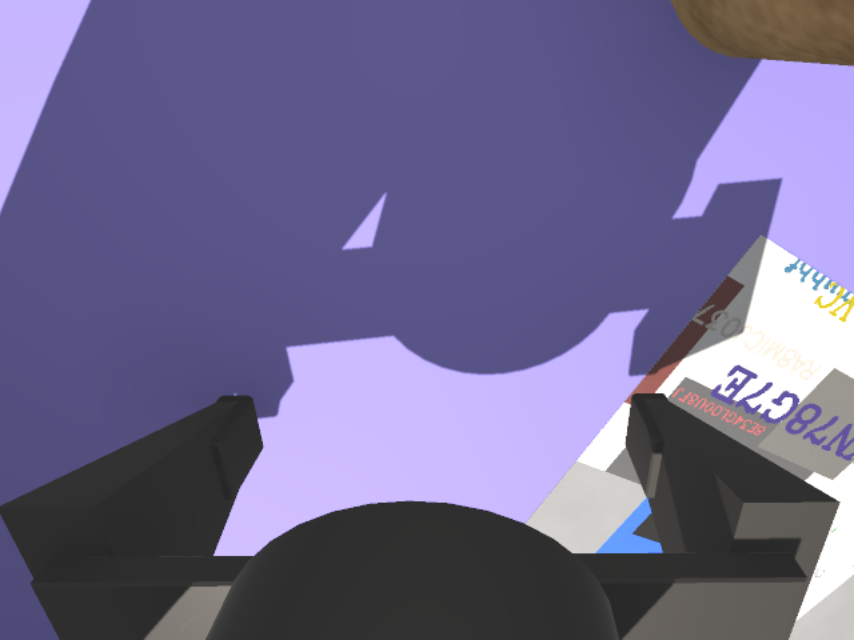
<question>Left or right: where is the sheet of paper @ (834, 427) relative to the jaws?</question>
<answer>Right</answer>
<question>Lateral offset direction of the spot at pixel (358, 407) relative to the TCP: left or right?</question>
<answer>Left</answer>
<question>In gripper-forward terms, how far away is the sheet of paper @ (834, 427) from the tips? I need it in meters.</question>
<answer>0.033 m</answer>
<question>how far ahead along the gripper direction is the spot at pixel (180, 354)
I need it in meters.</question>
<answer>0.005 m</answer>
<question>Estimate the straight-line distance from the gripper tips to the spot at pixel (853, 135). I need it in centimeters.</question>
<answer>13.1 cm</answer>
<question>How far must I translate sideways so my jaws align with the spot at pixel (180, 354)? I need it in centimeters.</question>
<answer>7.1 cm left</answer>
